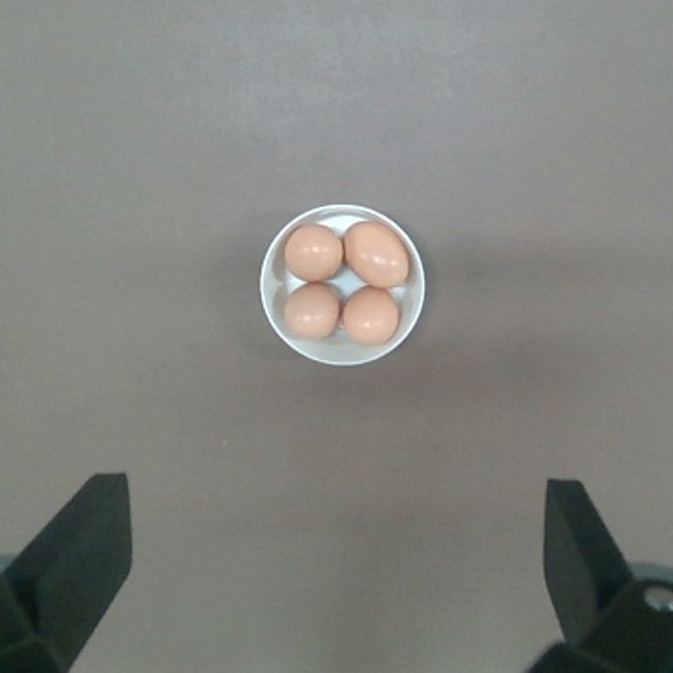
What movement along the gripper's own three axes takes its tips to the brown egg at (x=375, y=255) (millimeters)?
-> right 4 mm, up 7 mm, forward 351 mm
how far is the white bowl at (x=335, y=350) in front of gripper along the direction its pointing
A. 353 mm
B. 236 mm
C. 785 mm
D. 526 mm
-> A. 353 mm
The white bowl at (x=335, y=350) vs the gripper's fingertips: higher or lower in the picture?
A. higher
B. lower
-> A. higher
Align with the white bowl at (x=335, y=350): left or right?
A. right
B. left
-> B. left
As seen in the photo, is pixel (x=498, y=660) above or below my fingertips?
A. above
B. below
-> B. below
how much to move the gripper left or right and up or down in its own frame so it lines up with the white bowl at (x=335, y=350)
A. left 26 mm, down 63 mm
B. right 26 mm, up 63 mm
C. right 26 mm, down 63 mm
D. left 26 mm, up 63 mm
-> A. left 26 mm, down 63 mm
